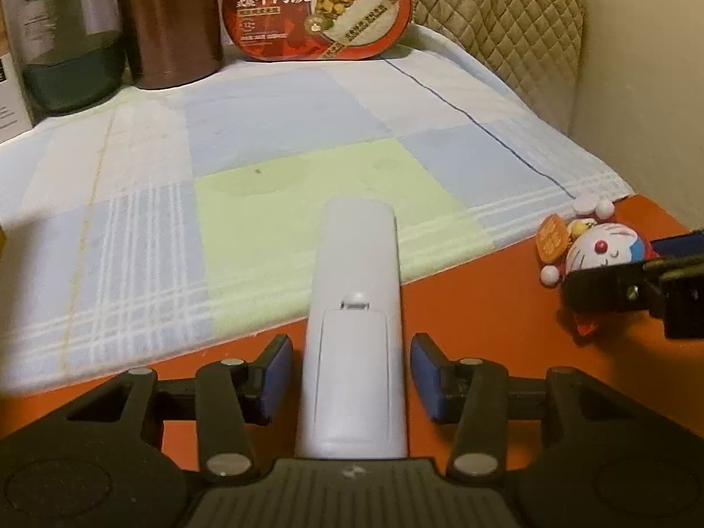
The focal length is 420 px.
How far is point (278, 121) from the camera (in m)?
0.323
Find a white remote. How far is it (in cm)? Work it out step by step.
Position in the image: (356, 334)
Edges: (306, 329), (402, 329)
Size in pixels = 402 - 306 = 96 px
Actual size: about 3.5 cm
Distance from the camera = focal length * actual size / size in pixels = 420 * 3.5 / 96 = 15.3 cm
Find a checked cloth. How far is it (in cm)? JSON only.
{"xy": [273, 153], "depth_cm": 28.5}
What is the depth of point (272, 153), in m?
0.285
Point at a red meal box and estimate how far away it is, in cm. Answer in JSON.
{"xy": [319, 12], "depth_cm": 40.8}
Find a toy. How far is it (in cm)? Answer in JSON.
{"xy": [598, 246], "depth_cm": 15.7}
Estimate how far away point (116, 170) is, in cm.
27.3
